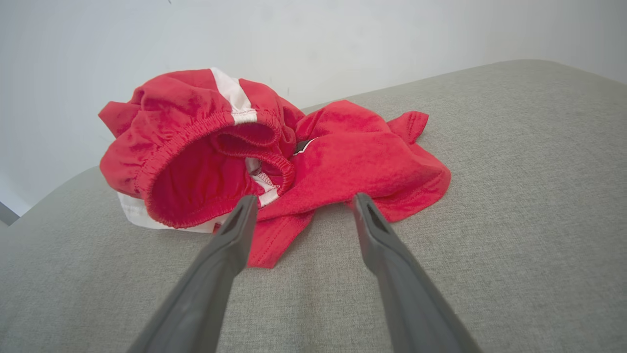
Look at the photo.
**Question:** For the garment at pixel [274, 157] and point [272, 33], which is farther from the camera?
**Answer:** The farther one is point [272, 33].

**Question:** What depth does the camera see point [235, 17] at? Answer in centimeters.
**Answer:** The depth is 51.6 cm.

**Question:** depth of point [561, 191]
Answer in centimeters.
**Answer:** 17.2 cm from the camera.

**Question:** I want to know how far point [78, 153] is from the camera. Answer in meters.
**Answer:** I'd say 0.737 m.

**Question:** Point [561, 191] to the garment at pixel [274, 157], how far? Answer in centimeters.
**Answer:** approx 22.5 cm

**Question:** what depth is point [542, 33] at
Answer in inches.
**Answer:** Looks like 19.7 in.

